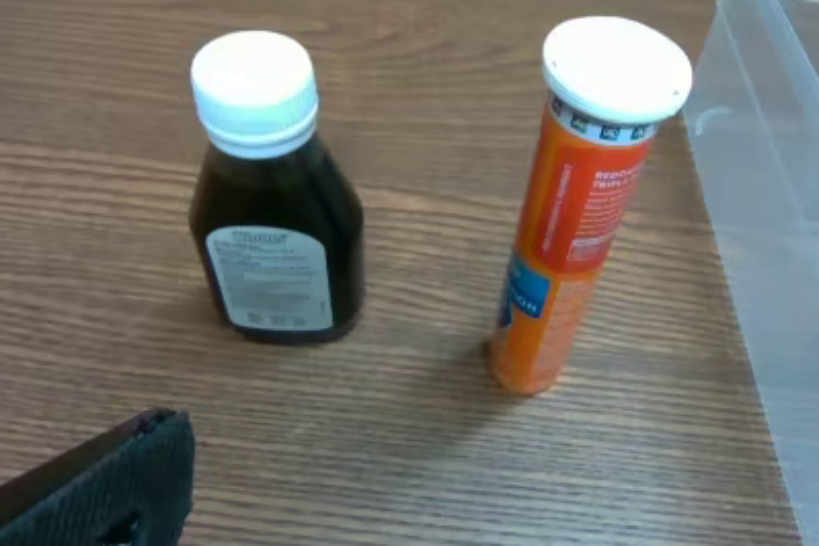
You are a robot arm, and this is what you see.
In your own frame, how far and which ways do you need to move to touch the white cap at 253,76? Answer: Left by 6.3 centimetres, then up by 3.0 centimetres, then forward by 9.2 centimetres
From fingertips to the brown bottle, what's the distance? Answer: 11.6 centimetres
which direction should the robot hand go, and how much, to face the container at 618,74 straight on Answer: Right by 2.4 centimetres, then up by 3.6 centimetres
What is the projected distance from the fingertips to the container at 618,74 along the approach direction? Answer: 7.1 centimetres
